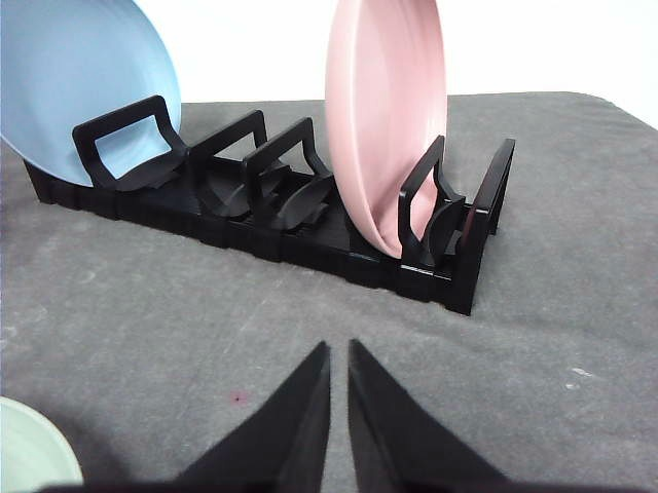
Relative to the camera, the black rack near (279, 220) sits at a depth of 36.0 cm.
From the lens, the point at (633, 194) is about 44.1 cm away.
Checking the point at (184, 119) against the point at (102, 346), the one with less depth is the point at (102, 346).
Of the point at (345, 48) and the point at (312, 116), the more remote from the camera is the point at (312, 116).
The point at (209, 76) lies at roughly 68.0 cm from the camera.
